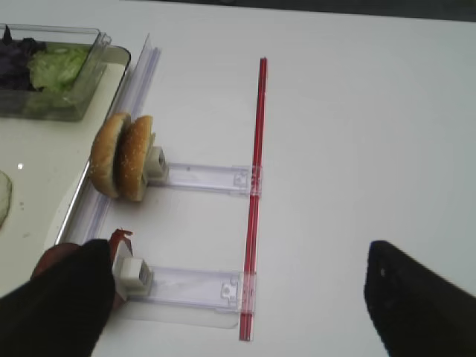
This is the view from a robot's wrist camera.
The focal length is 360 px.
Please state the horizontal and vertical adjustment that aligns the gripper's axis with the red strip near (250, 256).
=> Right: 1.2cm, then down: 14.5cm.
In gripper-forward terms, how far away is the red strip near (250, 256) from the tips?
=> 20.9cm.
